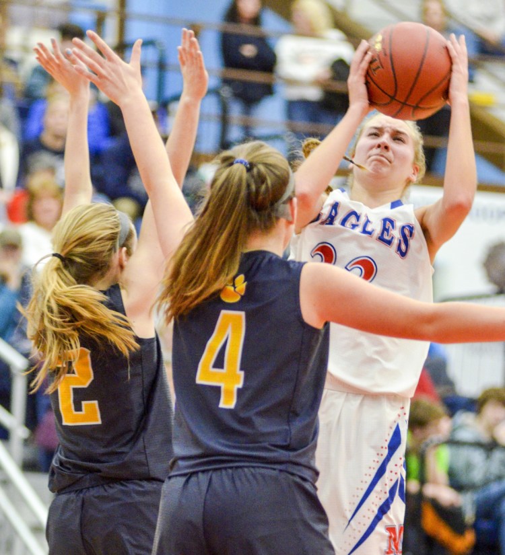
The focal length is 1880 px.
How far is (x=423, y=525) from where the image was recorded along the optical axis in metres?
14.3

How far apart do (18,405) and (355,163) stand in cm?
537

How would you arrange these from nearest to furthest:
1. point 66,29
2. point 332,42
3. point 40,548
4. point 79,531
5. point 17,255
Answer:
1. point 79,531
2. point 40,548
3. point 17,255
4. point 66,29
5. point 332,42

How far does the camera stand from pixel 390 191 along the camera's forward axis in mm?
7562

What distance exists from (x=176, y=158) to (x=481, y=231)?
48.7 feet

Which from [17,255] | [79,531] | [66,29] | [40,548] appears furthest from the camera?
[66,29]

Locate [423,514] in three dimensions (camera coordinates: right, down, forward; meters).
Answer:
(1.31, 1.81, 14.34)

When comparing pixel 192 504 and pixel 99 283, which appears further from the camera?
pixel 99 283

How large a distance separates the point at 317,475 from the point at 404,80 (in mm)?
2016

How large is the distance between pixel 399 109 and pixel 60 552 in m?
2.04

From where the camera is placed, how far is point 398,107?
6961 mm

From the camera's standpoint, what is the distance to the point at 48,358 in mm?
6191

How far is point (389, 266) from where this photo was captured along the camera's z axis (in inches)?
285

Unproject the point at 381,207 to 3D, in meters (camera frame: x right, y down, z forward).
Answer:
(0.51, -0.28, 7.44)

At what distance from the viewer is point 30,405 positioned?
13.7 m

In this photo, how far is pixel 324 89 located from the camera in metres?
21.2

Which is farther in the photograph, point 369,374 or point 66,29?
point 66,29

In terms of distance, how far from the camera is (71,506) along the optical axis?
643cm

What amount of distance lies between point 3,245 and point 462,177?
767cm

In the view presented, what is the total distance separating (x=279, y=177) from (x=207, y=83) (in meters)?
1.76

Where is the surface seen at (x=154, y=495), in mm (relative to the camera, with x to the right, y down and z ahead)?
(-336, 749, 6465)

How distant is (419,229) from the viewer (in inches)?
286
